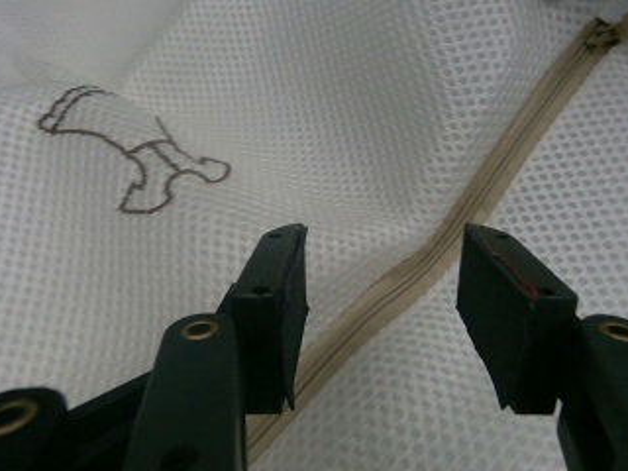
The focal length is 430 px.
(1) How much distance separates the camera from the spot at pixel <579, 379>?
Solution: 65 millimetres.
(2) What distance separates the spot at pixel <26, 354> from the camera?
Solution: 143 millimetres.
(3) What's the distance from my viewpoint to the spot at pixel <542, 440>?
Solution: 114 millimetres.
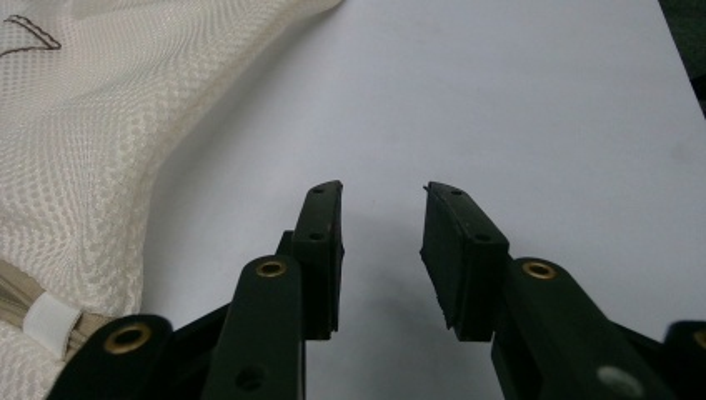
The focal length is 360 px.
(4) How much distance separates the camera from the emblem at <29, 34>?
Solution: 233 millimetres.
(5) What distance separates the spot at pixel <202, 302> from the camera?
Solution: 126 millimetres.
(6) What's the distance from my viewpoint to the spot at pixel <335, 32>?
Solution: 220 millimetres.
